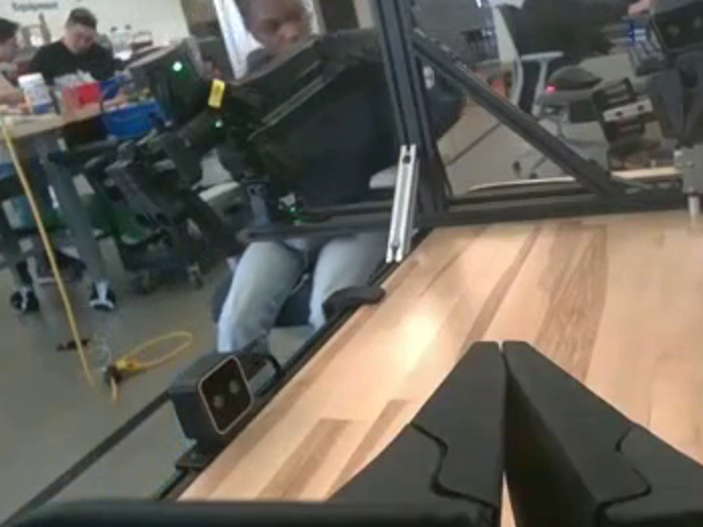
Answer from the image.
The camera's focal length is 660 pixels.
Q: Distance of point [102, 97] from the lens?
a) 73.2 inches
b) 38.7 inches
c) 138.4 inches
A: c)
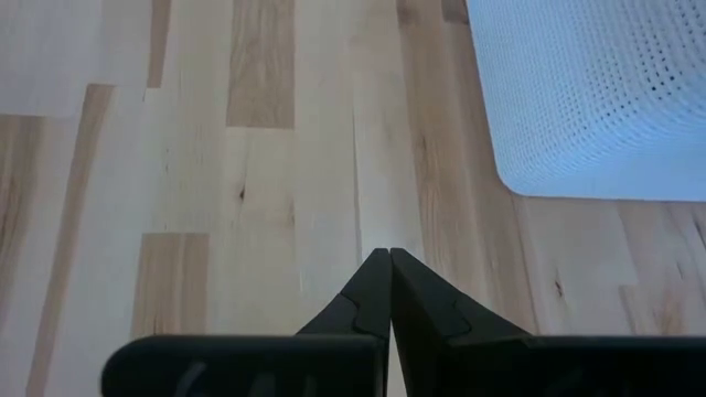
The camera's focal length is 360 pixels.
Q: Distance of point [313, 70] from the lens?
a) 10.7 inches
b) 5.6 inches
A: a)
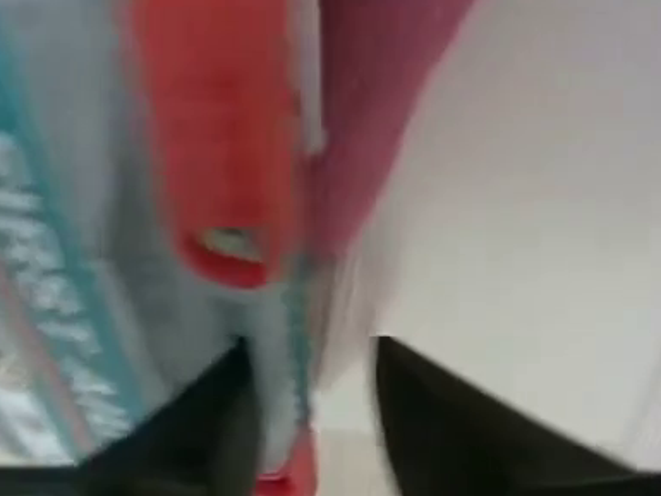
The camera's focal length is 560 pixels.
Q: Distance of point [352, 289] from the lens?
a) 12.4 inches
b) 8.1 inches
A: b)
